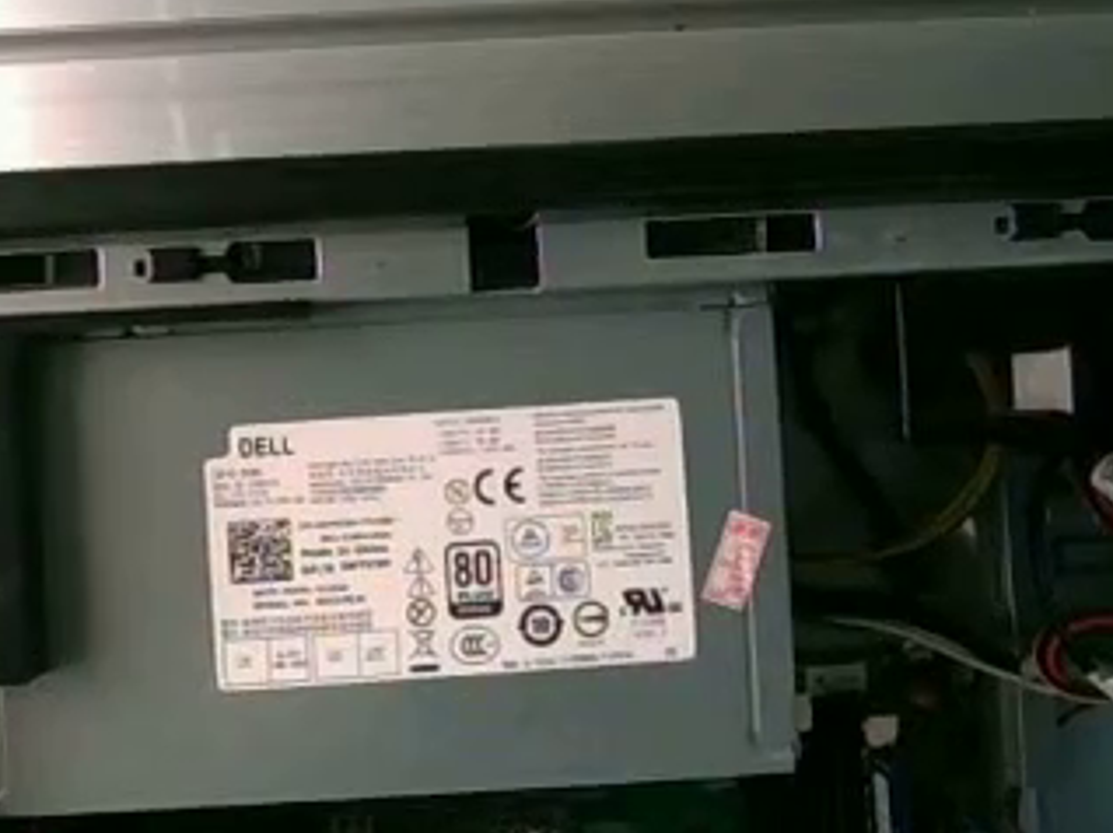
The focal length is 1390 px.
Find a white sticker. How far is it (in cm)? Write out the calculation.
Pixel: (484, 540)
Endpoints: (211, 561), (686, 528)
Size in pixels = √((686 - 211)² + (561 - 528)²) = 476 px
True size ≈ 7.6 cm
Distance = focal length × true size / size in pixels = 1390 × 7.6 / 476 = 22.2 cm
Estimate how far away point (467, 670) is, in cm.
22.2
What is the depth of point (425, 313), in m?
0.222
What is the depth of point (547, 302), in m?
0.223
